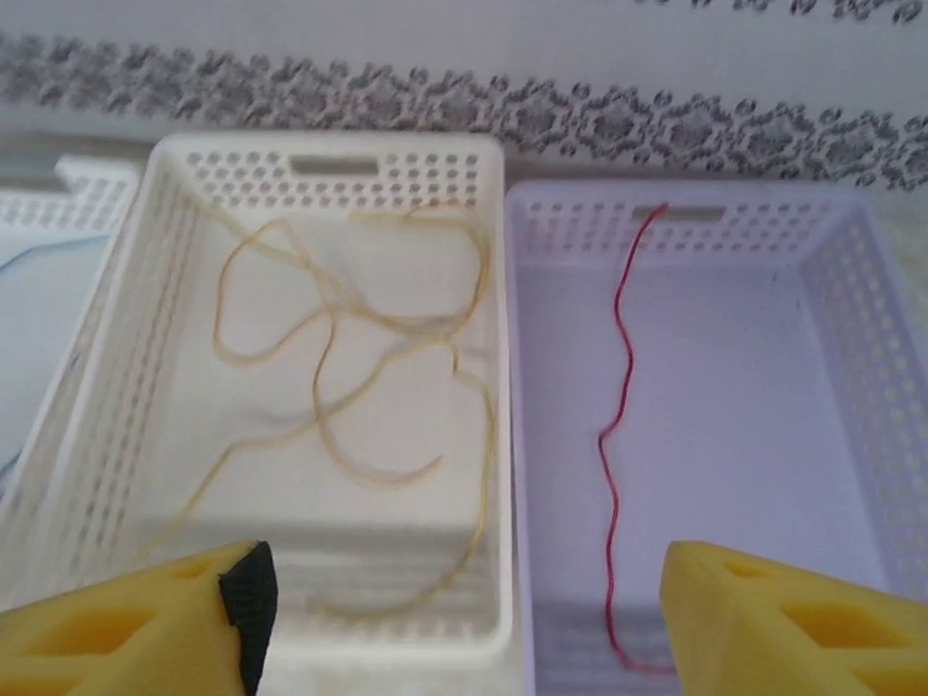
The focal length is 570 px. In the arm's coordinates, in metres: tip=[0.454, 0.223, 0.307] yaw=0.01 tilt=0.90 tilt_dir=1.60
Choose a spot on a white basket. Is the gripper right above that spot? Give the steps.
White basket: at (160, 409)
Spot straight below the gripper: (474, 613)
Offset right in the image ≈ -0.224 m
Offset up in the image ≈ 0.132 m
Image right, in the arm's axes = (cos(yaw), sin(yaw)) = (cos(0.01), sin(0.01)) = (1.000, 0.010)
Image up, in the arm's axes = (-sin(yaw), cos(yaw)) = (-0.010, 1.000)
Move = offset right · image right + offset up · image up = -0.224 · (1.000, 0.010) + 0.132 · (-0.010, 1.000) = (-0.225, 0.130) m
Target = tip + move = (0.454, 0.223) + (-0.225, 0.130) = (0.229, 0.353) m
Distance to move = √((-0.225)² + 0.130²) = 0.260 m
Lined up (within 0.02 m)? 0.260 ≥ 0.02, so no
